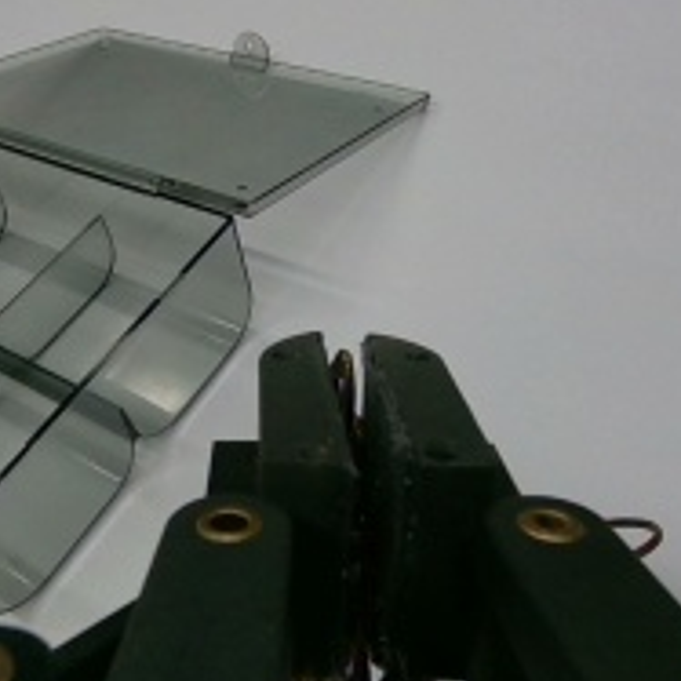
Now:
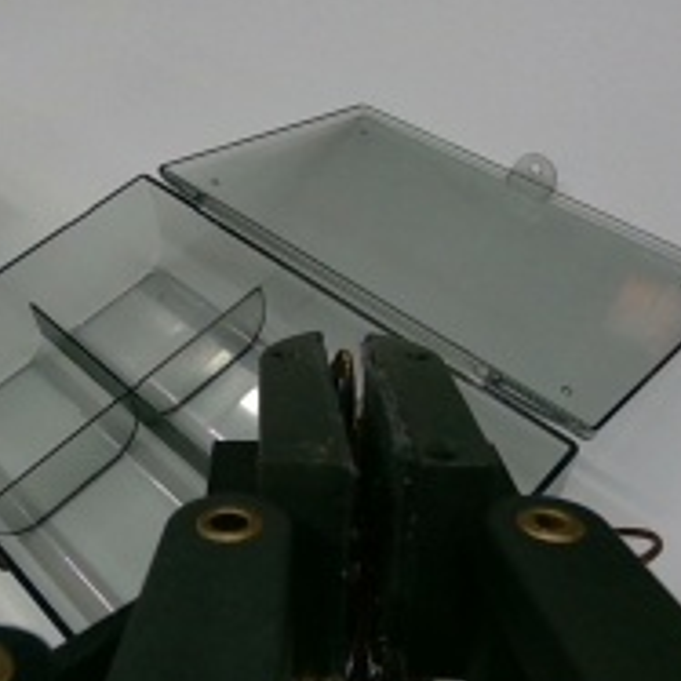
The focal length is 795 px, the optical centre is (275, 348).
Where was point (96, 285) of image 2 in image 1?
out of view
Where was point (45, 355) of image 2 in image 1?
out of view
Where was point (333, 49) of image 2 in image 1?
out of view
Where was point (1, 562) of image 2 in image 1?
out of view
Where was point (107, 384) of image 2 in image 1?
out of view
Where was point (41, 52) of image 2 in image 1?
out of view
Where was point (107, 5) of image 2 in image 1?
out of view
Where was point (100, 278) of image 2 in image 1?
out of view
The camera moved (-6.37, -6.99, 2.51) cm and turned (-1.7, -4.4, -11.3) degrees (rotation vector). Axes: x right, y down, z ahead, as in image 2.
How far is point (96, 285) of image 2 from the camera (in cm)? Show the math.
In image 1: out of view, so can't triangulate
Estimated depth ≈ 30.5 cm
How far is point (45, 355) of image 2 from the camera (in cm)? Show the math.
In image 1: out of view, so can't triangulate
Estimated depth ≈ 30.0 cm
